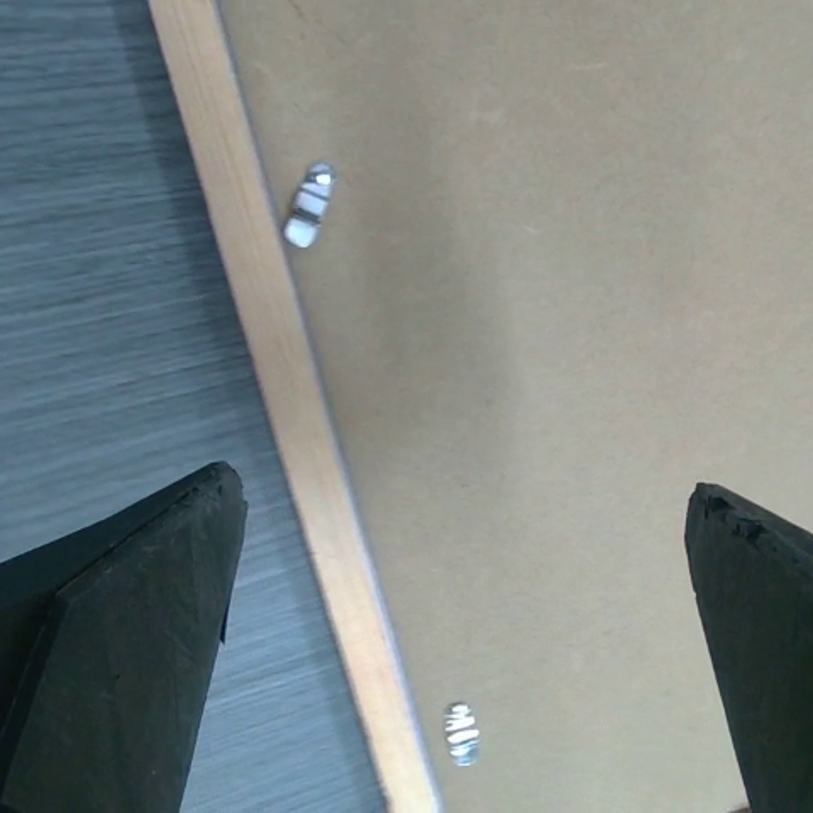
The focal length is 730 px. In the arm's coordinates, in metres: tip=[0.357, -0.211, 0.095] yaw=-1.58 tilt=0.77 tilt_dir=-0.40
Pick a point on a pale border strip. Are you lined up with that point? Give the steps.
Pale border strip: pixel (271, 322)
Going straight down, the gripper lands at: (377, 423)
Error right in the picture: about -0.031 m
Error up in the picture: about 0.032 m
Picture right, in the arm's axes = (cos(yaw), sin(yaw)) = (cos(-1.58), sin(-1.58)) = (-0.009, -1.000)
Picture up, in the arm's axes = (-sin(yaw), cos(yaw)) = (1.000, -0.009)
Move = error right * picture right + error up * picture up = -0.031 * (-0.009, -1.000) + 0.032 * (1.000, -0.009) = (0.032, 0.031) m
Target = tip + move = (0.357, -0.211) + (0.032, 0.031) = (0.389, -0.180) m
Length of the move = sqrt(0.032^2 + 0.031^2) = 0.045 m
Lined up (within 0.02 m)? 0.045 >= 0.02, so no
